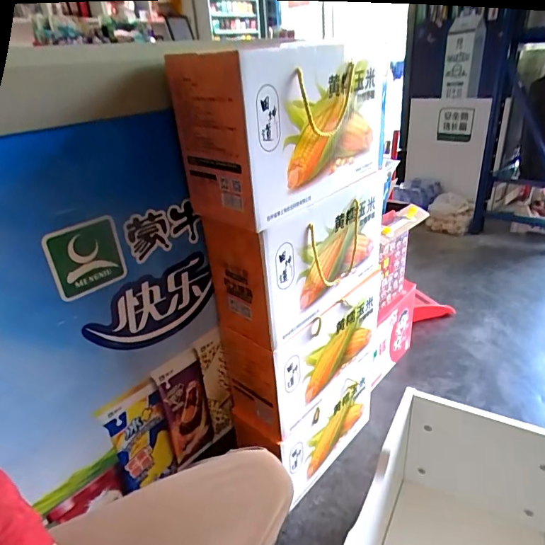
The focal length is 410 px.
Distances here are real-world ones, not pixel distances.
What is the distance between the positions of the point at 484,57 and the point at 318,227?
1.36 metres

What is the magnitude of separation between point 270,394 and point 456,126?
1.47m

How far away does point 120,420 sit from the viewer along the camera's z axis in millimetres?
658

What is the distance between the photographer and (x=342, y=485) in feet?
3.05

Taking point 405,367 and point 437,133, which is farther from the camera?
point 437,133

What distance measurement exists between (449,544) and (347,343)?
17.56 inches

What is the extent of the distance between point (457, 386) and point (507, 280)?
58.6 centimetres

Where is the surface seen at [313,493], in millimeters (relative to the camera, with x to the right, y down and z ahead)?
(90, 490, 908)

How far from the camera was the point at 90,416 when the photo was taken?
618 mm

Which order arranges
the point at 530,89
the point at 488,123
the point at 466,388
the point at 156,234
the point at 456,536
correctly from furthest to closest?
1. the point at 488,123
2. the point at 530,89
3. the point at 466,388
4. the point at 456,536
5. the point at 156,234

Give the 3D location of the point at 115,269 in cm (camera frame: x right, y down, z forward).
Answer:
(-22.2, -0.4, 57.9)

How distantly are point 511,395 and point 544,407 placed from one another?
7.6 cm

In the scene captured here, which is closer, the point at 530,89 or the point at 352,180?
the point at 352,180

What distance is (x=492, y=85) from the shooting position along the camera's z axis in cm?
150.8

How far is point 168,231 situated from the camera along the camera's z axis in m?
0.63

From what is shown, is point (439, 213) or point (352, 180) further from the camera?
point (439, 213)

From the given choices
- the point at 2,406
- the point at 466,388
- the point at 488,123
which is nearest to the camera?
the point at 2,406

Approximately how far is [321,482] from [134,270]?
0.66 meters

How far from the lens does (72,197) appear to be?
20.26 inches

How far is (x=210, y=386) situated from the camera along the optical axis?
794 millimetres

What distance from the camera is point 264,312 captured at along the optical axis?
63.9cm

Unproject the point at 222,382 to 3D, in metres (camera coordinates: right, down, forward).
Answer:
(-0.099, 0.219, 0.814)

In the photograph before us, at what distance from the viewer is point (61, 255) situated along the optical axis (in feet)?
1.71
